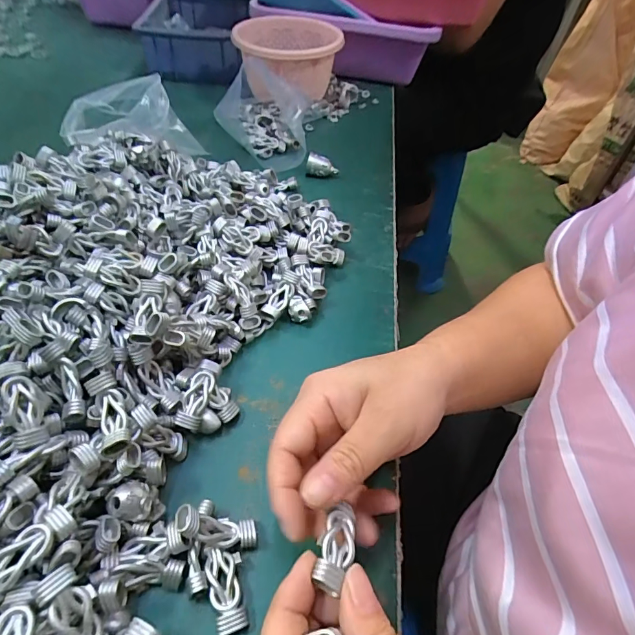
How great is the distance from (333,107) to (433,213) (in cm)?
68.5

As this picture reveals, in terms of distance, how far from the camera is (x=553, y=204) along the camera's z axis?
177.7cm

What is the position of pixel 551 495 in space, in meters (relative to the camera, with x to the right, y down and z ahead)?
(0.113, 0.086, 0.207)

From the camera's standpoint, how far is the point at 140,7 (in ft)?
2.669

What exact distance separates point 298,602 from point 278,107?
21.87 inches

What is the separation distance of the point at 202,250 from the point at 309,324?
0.105m

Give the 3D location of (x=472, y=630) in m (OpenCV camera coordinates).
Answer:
(0.102, 0.207, 0.282)

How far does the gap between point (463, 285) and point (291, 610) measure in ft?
5.035

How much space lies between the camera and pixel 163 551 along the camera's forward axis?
218 mm

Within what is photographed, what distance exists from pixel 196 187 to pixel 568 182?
1708mm

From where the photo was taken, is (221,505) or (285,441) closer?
(285,441)

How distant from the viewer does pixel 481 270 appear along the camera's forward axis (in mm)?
1580

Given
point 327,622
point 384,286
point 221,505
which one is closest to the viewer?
point 327,622

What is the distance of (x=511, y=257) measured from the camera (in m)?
1.607

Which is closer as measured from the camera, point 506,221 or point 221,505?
point 221,505

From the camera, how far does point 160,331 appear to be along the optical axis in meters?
0.266

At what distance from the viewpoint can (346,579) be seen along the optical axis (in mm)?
172

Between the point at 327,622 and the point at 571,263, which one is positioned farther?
the point at 571,263

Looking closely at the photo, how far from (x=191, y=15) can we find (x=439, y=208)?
0.753 m

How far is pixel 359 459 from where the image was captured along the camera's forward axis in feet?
0.667

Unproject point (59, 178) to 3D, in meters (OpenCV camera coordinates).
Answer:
(-0.202, -0.109, 0.334)

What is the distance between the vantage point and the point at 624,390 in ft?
0.623

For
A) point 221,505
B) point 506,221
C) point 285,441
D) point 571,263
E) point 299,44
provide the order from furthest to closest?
point 506,221 → point 299,44 → point 571,263 → point 221,505 → point 285,441
